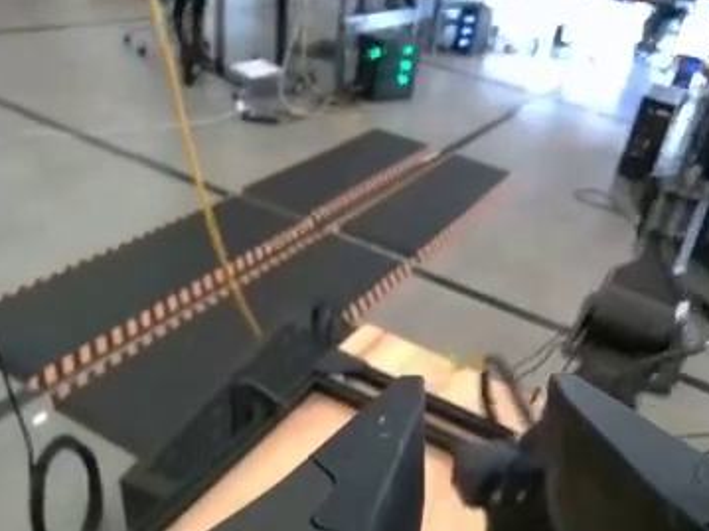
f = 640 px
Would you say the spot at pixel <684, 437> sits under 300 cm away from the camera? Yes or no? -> yes
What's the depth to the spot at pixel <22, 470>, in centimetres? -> 176.1 cm
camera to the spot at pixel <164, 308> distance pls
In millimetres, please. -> 2401 mm
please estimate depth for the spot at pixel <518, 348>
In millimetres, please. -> 2431 mm
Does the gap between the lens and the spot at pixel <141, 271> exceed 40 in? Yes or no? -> yes
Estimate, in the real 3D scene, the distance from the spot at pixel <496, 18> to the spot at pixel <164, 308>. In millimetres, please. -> 4588 mm
